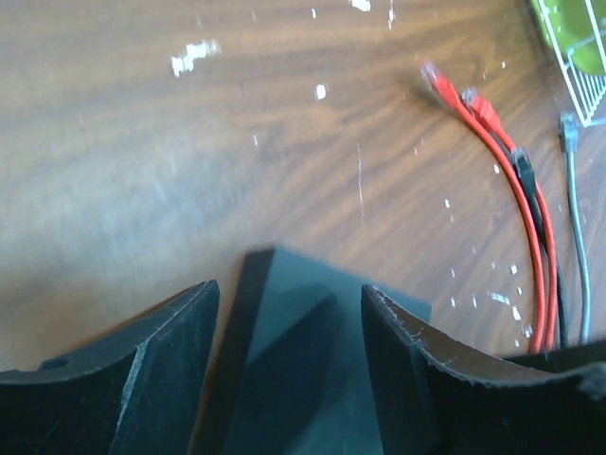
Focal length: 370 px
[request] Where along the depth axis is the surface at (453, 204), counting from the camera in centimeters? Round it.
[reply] About 26 cm.
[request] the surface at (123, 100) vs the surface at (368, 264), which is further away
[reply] The surface at (368, 264).
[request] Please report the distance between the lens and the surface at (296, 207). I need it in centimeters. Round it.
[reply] About 18 cm.
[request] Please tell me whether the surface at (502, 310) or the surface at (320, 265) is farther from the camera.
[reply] The surface at (502, 310).
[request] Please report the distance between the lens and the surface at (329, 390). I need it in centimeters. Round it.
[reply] About 15 cm.
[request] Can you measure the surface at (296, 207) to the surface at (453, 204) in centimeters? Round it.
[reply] About 13 cm.
